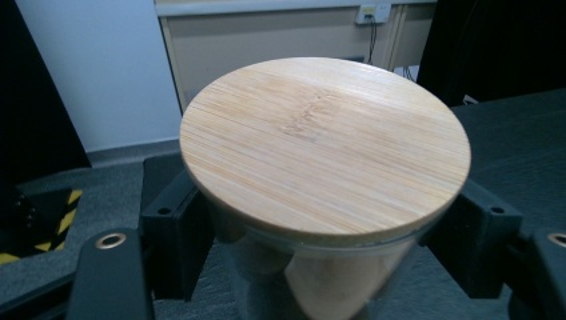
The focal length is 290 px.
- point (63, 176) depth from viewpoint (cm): 147.1
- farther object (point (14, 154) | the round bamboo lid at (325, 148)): point (14, 154)
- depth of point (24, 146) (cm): 115.3
